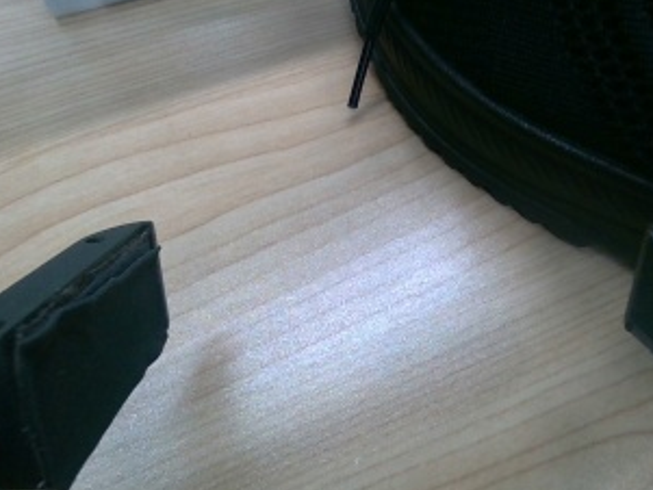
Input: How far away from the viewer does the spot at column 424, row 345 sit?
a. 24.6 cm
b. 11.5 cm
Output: b
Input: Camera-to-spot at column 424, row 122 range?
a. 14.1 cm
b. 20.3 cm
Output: a
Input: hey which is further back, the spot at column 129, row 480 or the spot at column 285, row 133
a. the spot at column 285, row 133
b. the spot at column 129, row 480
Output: a
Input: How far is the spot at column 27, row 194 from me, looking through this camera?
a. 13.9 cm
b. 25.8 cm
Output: a
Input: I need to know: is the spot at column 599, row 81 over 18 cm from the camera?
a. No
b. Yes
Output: a
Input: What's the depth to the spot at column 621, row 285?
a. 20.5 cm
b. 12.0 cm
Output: b
